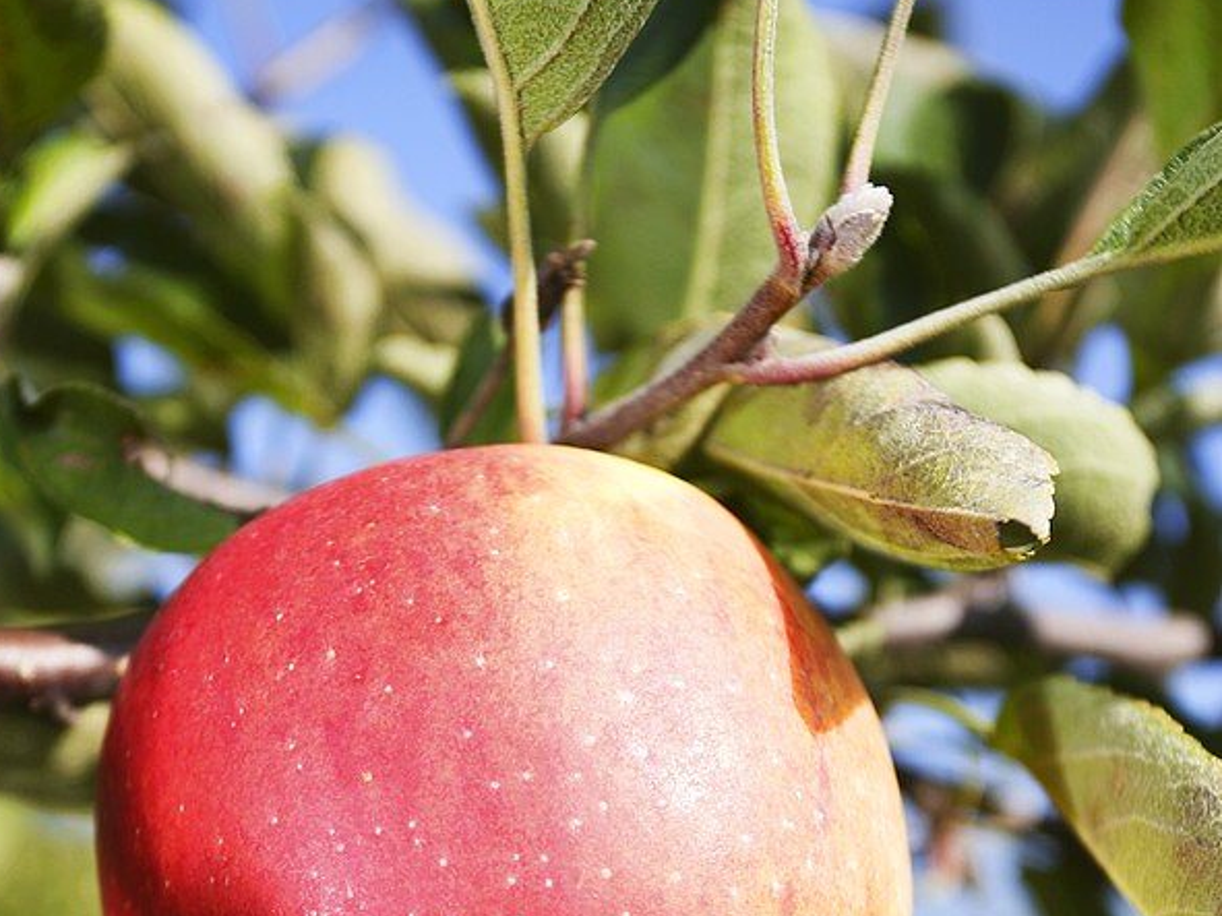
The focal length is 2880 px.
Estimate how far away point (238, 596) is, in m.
0.271
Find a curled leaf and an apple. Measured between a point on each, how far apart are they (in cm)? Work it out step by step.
Curled leaf: pixel (888, 466), depth ~ 26.0 cm
Apple: pixel (501, 881), depth ~ 25.6 cm
Difference in the image plane ~ 5.1 cm
Depth difference = 26.0 - 25.6 = 0.4 cm
Straight-line distance = sqrt(difference in the image plane**2 + depth difference**2) = sqrt(5.1**2 + 0.4**2) = 5.1 cm
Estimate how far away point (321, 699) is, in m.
0.262
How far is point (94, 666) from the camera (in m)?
0.305
